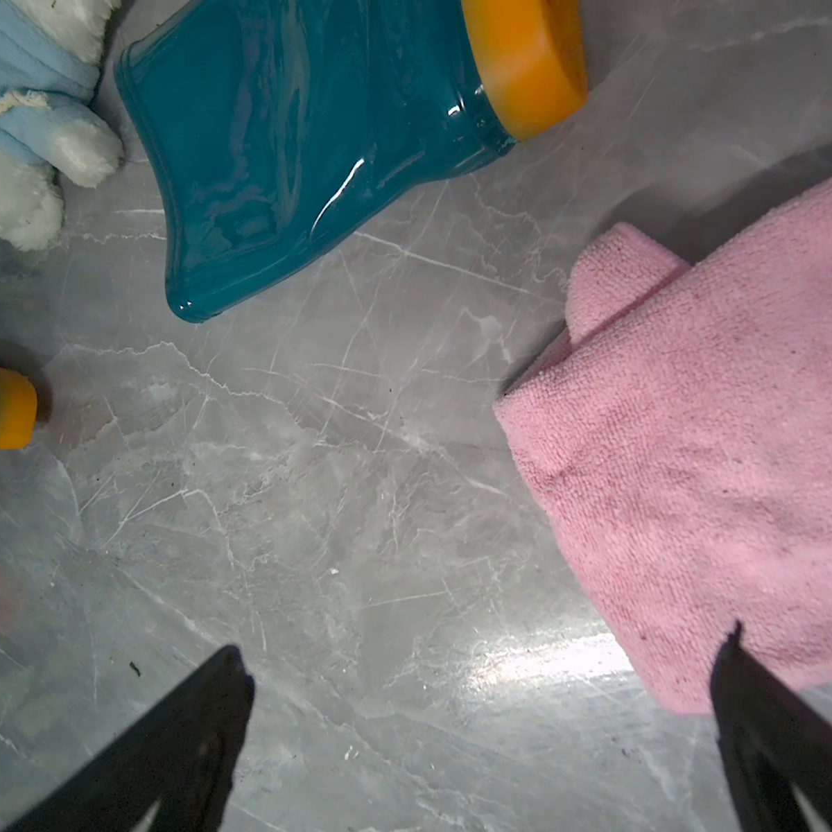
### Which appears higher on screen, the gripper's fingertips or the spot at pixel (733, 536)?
the spot at pixel (733, 536)

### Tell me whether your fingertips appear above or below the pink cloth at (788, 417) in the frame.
below

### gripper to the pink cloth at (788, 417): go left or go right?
right

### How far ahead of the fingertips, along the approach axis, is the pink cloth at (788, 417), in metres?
0.090

